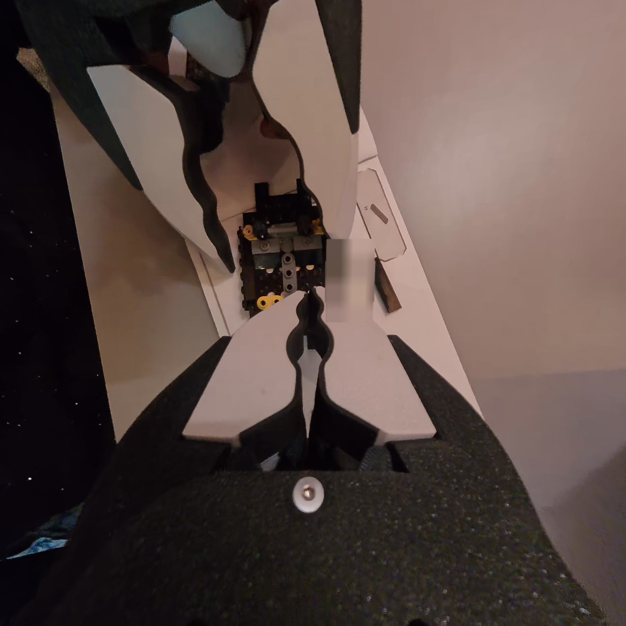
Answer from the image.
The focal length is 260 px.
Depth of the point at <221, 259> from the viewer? 14.0 cm
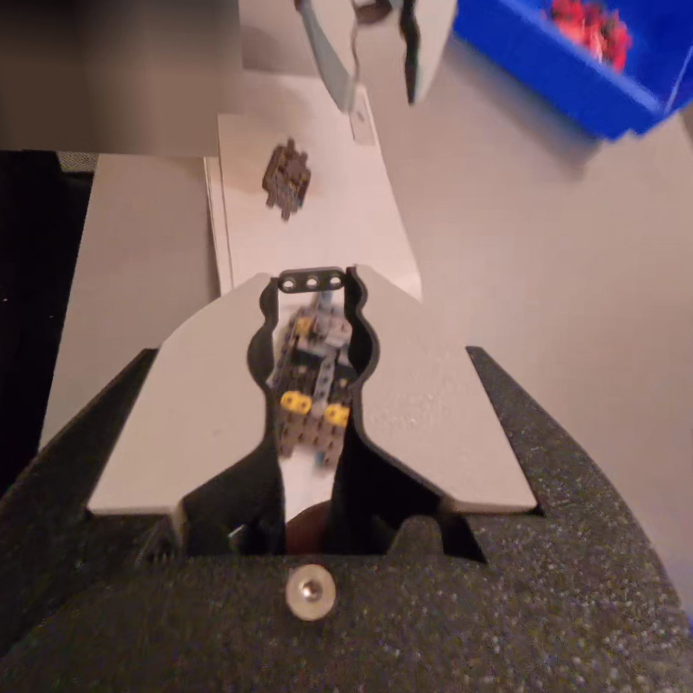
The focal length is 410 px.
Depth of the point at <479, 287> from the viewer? 29.5 cm
